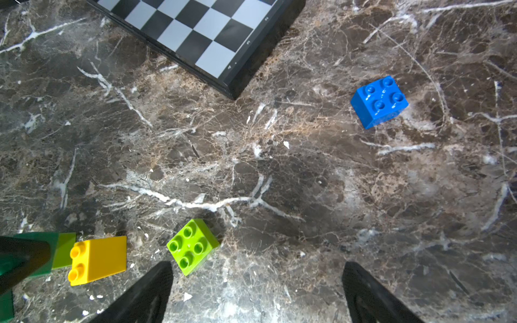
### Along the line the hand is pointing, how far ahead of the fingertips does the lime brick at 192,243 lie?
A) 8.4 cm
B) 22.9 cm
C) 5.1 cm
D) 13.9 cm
C) 5.1 cm

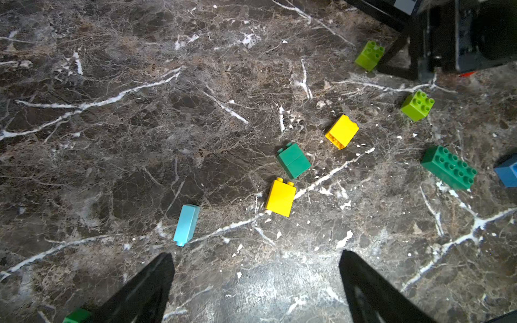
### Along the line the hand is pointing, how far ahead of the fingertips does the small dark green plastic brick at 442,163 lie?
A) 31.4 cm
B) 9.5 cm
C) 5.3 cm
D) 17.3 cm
D) 17.3 cm

